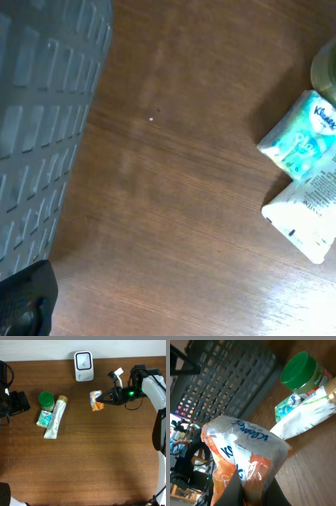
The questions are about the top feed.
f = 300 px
To be level with the small teal tissue pack near <310, 138>, the gripper must still advance 191 mm.
Horizontally, the small teal tissue pack near <310, 138> is offset from the gripper to the right.
